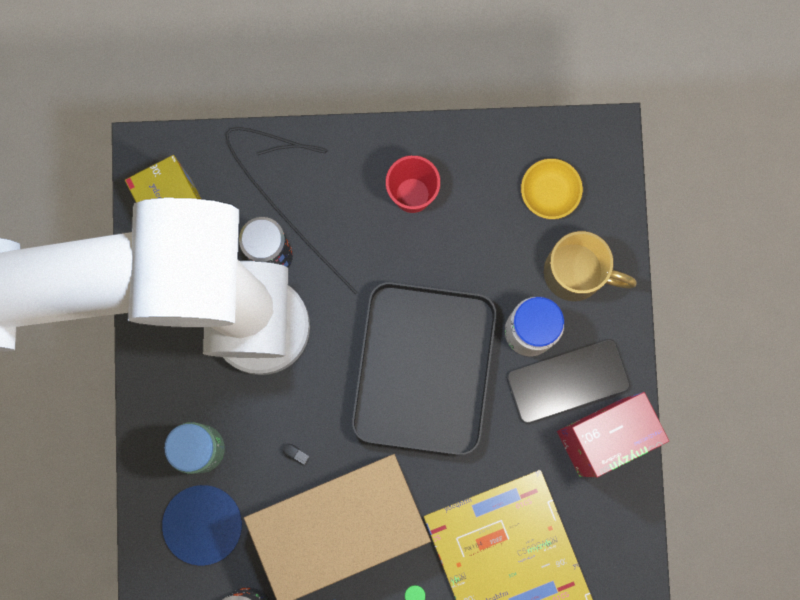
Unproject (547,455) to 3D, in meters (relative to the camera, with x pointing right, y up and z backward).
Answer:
(0.183, -0.193, -1.718)

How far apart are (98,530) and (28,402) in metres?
0.28

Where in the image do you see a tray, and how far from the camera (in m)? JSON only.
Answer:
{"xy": [424, 368], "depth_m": 1.728}

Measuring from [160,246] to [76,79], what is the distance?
1.64 metres

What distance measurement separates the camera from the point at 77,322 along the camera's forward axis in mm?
2636

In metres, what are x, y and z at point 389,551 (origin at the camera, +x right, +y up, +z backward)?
(-0.012, -0.293, -1.612)

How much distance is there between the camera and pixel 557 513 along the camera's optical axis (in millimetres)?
1695

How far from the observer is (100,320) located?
2636 mm

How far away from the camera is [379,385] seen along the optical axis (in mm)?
1726

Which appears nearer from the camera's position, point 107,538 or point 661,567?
point 661,567

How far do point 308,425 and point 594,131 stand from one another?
0.52 meters

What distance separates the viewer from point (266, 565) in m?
1.61

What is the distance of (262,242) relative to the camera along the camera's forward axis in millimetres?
1615

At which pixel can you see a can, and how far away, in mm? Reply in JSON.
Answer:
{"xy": [265, 242], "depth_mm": 1615}

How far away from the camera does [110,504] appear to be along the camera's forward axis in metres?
2.60

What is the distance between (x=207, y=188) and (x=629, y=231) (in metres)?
0.54

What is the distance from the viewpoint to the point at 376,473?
162.3 centimetres

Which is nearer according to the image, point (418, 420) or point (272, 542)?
point (272, 542)

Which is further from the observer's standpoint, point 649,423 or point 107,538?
point 107,538
